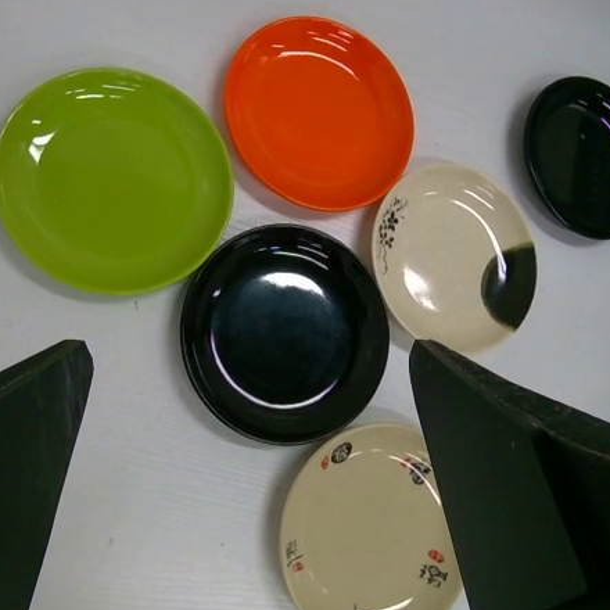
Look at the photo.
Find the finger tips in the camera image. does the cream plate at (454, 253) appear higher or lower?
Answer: Higher
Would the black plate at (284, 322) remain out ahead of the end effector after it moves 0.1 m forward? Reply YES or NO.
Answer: YES
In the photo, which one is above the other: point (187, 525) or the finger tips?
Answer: The finger tips
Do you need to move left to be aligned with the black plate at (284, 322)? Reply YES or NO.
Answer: NO
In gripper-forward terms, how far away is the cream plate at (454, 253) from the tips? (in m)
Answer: 0.216 m
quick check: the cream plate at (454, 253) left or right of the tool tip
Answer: Right
